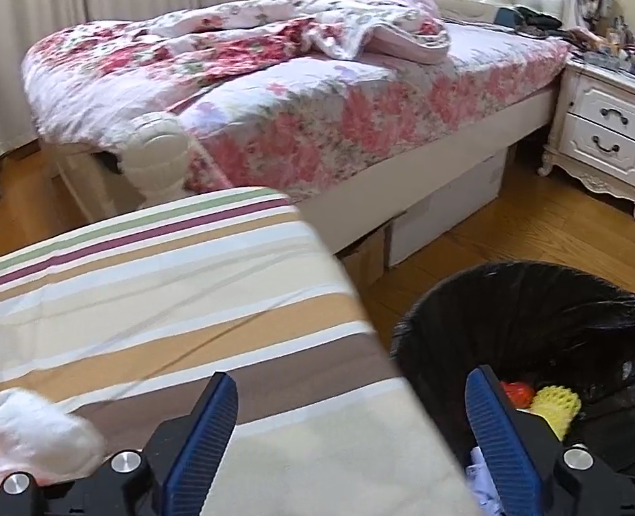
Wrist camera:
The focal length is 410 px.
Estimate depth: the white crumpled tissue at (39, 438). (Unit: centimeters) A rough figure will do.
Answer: Around 12 centimeters.
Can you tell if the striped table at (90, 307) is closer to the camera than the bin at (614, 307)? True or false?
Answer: true
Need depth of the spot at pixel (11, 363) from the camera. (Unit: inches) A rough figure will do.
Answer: 7 inches, roughly.
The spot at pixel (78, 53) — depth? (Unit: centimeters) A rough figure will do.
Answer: The spot at pixel (78, 53) sits about 116 centimeters away.
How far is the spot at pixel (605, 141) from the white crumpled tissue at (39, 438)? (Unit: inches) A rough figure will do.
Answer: About 72 inches.
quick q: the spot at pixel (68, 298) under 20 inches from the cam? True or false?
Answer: true
